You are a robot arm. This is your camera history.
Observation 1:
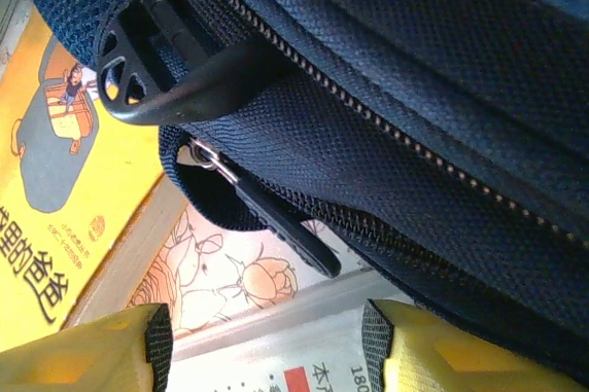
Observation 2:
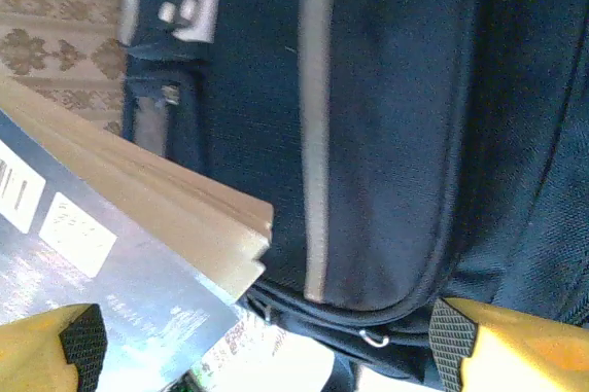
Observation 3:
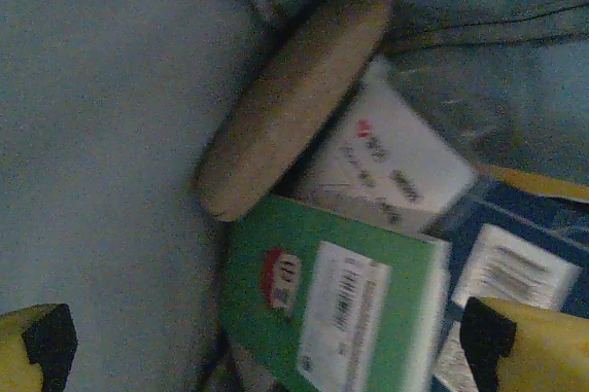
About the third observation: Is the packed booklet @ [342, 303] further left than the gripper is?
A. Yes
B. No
B

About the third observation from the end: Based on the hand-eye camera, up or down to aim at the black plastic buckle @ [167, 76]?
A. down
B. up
B

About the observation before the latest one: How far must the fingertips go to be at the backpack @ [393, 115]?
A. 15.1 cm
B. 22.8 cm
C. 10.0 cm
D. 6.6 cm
C

